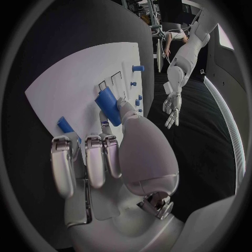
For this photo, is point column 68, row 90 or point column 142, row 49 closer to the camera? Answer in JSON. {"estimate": "point column 68, row 90"}
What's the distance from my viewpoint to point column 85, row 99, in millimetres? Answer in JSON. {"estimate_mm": 125}
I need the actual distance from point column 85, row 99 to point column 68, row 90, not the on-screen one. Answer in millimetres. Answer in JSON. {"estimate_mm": 38}
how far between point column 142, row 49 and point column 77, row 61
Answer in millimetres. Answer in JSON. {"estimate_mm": 370}
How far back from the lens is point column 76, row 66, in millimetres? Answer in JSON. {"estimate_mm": 91}
